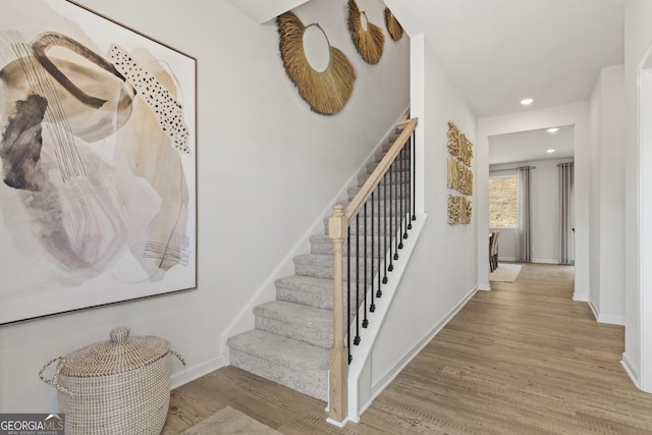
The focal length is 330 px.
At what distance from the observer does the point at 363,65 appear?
4.27m

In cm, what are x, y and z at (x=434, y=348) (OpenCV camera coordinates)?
(94, 114, 284)

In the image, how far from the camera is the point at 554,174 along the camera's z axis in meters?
8.54

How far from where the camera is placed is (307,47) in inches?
130

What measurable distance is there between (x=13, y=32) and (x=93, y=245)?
1060mm

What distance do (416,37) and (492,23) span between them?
0.61 metres

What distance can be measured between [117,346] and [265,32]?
261 cm

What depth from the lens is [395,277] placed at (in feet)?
7.77

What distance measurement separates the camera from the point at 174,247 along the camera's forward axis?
84.7 inches

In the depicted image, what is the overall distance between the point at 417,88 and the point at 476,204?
272cm

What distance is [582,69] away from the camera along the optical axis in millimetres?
3480

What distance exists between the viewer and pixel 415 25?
278cm

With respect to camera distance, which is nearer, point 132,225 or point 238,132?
point 132,225

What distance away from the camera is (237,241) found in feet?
8.54

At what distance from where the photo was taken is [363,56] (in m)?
4.27

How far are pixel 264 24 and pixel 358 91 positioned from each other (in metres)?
1.60

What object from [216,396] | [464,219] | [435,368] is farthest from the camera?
[464,219]

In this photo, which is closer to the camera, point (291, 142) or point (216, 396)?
point (216, 396)

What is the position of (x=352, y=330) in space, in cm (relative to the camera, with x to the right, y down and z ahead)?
(18, 76, 221)

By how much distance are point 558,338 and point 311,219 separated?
2613 mm

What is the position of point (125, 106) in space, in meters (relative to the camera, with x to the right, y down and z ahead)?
(-1.17, -0.65, 1.92)

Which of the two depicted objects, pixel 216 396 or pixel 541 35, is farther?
pixel 541 35

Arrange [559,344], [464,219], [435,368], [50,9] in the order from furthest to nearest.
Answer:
[464,219], [559,344], [435,368], [50,9]
